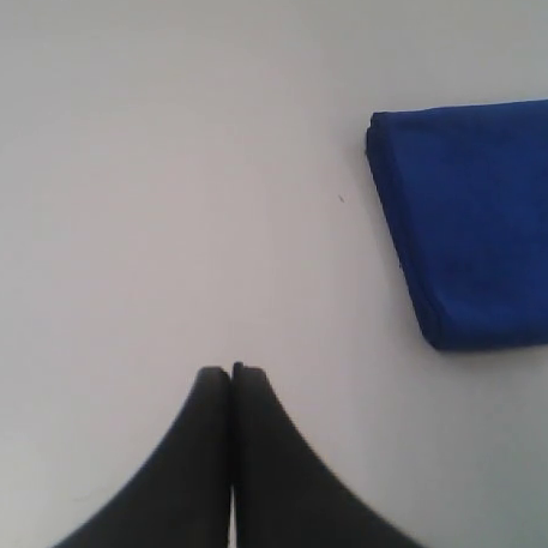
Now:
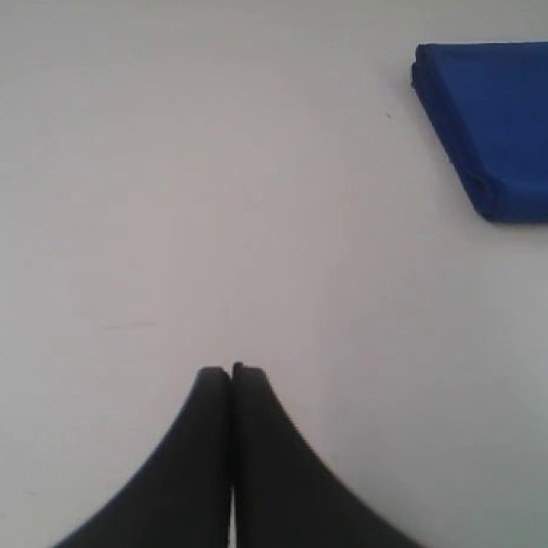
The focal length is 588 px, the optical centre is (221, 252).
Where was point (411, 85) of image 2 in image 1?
[365, 154]
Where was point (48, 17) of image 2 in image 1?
out of view
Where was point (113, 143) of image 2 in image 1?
[65, 251]
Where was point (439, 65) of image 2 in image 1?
[393, 140]
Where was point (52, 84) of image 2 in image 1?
out of view
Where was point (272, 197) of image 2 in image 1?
[231, 322]
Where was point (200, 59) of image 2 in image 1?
[147, 116]
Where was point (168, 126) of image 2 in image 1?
[120, 223]
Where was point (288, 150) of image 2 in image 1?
[244, 253]
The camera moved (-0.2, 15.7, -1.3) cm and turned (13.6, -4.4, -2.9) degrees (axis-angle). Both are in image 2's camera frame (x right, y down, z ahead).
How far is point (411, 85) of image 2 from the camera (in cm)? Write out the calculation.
In image 1: (365, 154)
Lens distortion: small
Without the rotation = (365, 154) rotated by (-13.6, 4.4, 2.9) degrees = (414, 303)
Shift in y = 303 − 85 = 218 px
Pixels from centre = 303 − 252 = 51 px
Depth = (focal length × move down − pixels from centre × move ahead) ÷ shift = (588 × 15.7 − 51 × (-1.3)) ÷ 218 = (9231.6 − (-66.3)) ÷ 218 = 9297.9 ÷ 218 = 42.7 cm
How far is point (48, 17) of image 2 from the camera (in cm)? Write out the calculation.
In image 1: out of view, so can't triangulate
Depth by eye ≈ 52.5 cm
